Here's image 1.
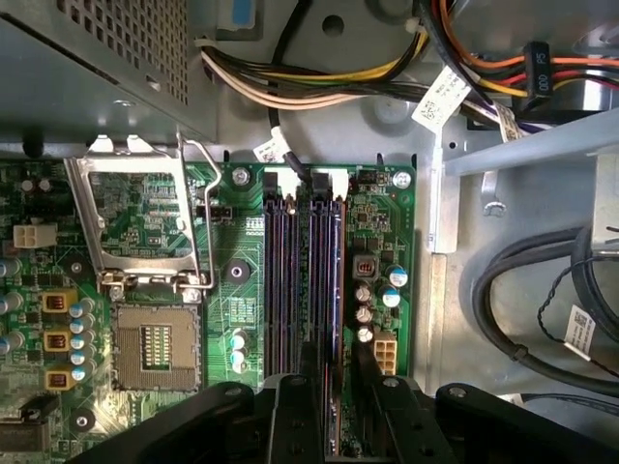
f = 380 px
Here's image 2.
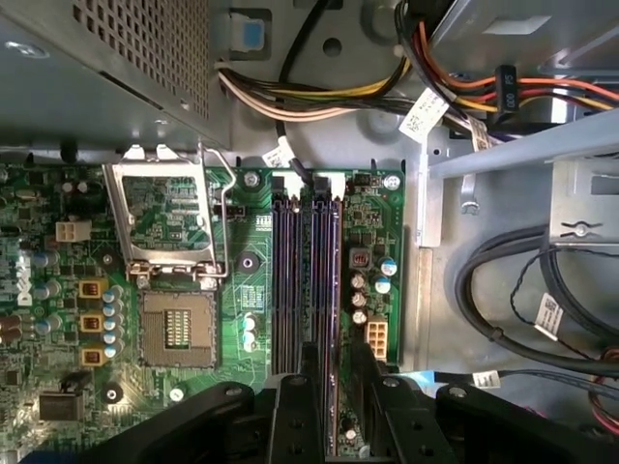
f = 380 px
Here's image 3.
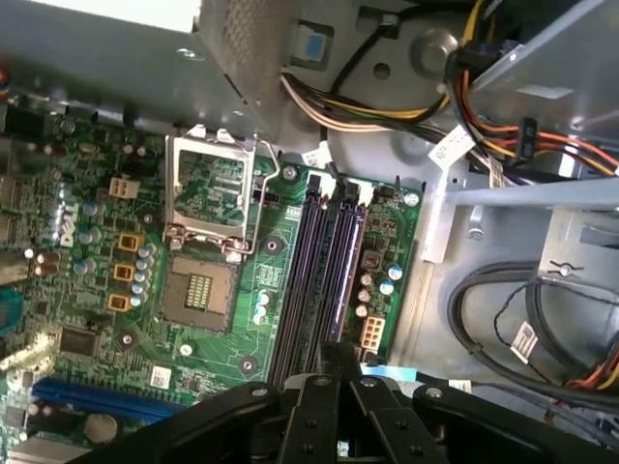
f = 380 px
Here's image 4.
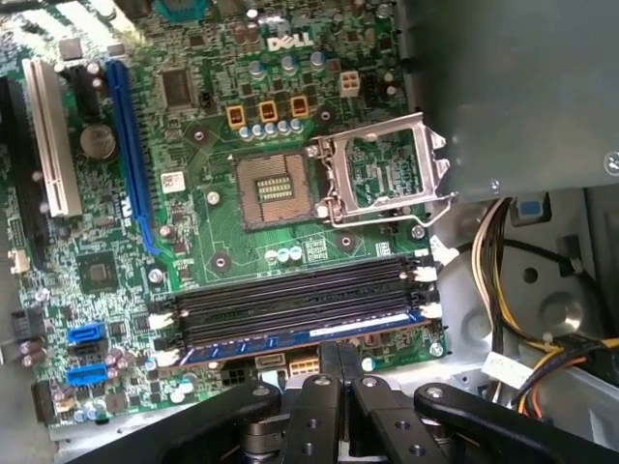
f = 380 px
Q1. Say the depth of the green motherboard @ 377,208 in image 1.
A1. approximately 17.3 centimeters

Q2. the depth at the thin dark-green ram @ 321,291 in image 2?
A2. approximately 19.4 centimeters

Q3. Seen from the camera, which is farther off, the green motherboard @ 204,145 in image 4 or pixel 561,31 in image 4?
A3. the green motherboard @ 204,145 in image 4

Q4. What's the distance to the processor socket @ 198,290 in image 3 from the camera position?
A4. approximately 22.7 centimeters

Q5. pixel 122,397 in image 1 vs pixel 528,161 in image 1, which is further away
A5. pixel 122,397 in image 1

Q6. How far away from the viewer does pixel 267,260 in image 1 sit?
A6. approximately 17.0 centimeters

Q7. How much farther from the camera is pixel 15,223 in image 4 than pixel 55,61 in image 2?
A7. 14.7 centimeters

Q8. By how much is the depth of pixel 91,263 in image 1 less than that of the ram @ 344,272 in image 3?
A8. 3.6 centimeters

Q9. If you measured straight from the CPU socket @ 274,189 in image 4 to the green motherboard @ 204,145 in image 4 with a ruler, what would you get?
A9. approximately 4.8 centimeters

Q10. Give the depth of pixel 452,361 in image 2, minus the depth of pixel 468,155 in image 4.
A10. 4.0 centimeters

